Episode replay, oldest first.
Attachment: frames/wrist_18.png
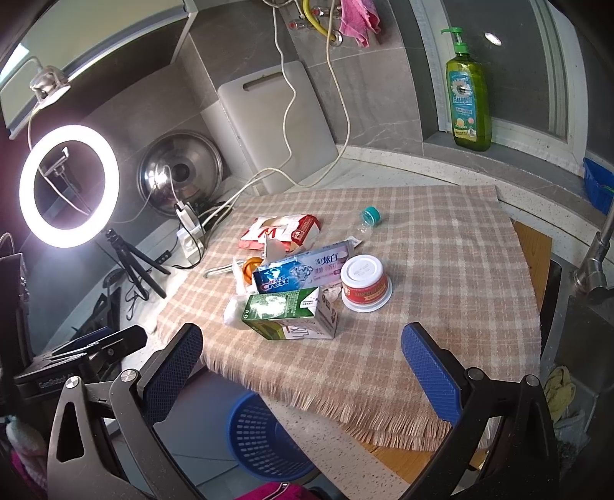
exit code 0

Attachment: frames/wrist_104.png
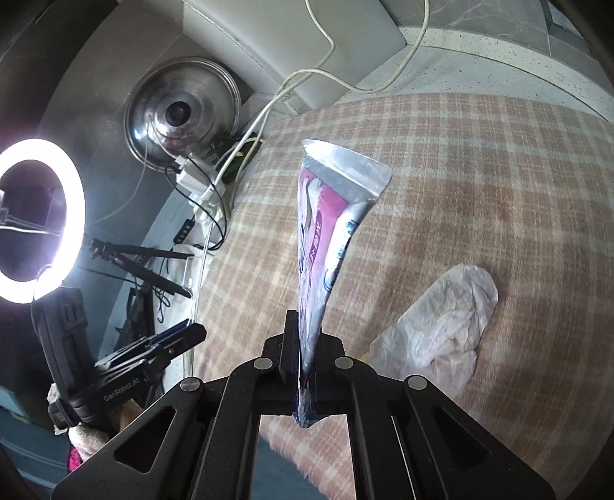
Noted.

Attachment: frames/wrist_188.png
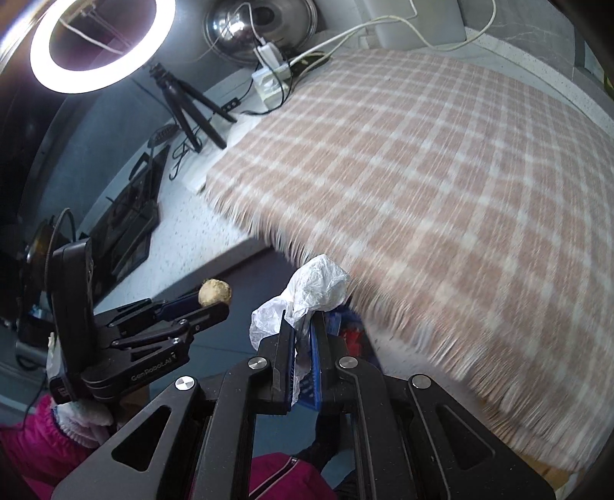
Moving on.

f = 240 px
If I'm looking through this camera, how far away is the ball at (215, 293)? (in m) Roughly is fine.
0.22 m or so.
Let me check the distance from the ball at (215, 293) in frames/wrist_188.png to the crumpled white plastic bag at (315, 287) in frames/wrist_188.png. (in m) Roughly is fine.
~0.12 m
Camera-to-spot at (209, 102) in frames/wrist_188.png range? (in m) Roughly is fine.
0.34 m.
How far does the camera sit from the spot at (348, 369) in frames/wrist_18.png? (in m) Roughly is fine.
I'd say 0.24 m.
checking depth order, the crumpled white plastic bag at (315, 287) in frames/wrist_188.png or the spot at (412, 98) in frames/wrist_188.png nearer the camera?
The crumpled white plastic bag at (315, 287) in frames/wrist_188.png, by the look of it.
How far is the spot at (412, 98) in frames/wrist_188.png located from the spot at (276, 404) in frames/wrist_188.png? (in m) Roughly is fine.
About 0.36 m.
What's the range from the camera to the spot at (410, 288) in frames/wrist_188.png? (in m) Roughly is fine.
Its depth is about 0.15 m.
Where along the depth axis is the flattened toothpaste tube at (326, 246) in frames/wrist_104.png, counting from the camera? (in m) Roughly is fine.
0.06 m, roughly.
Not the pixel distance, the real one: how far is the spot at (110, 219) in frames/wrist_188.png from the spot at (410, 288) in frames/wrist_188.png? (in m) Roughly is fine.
Somewhere around 0.68 m.
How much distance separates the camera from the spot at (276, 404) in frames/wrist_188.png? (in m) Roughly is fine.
The depth is 0.07 m.
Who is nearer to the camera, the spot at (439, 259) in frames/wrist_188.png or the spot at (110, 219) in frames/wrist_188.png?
The spot at (439, 259) in frames/wrist_188.png, I think.
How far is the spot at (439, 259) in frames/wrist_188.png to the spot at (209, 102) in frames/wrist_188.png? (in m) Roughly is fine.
Approximately 0.44 m.
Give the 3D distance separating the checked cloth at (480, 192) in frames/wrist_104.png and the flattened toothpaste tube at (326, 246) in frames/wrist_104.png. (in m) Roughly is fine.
I'd say 0.19 m.
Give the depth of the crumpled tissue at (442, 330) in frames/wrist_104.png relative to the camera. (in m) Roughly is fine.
It's 0.14 m away.
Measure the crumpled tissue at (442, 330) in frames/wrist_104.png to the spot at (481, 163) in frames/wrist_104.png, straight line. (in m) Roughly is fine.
I get 0.16 m.
